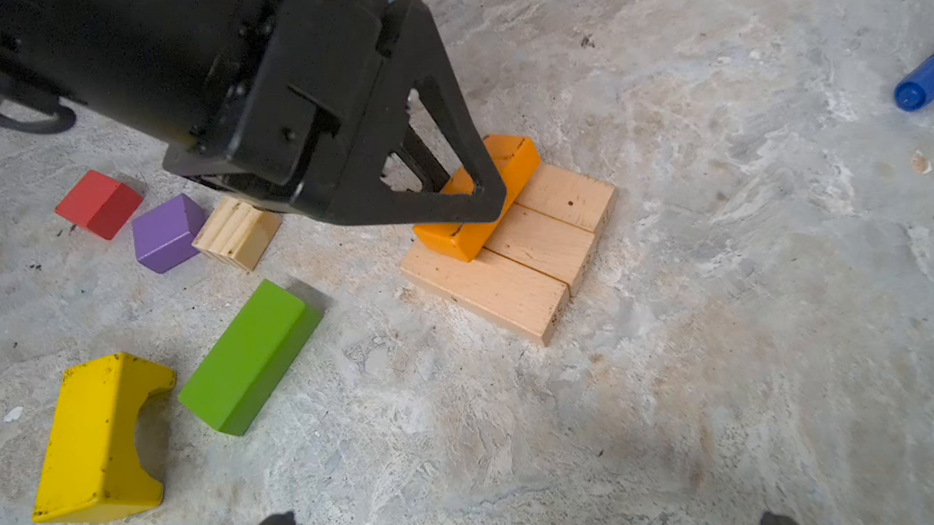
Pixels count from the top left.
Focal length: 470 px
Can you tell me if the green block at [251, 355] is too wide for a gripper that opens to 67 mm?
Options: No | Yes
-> No
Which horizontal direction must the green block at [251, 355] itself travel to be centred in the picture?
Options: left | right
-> right
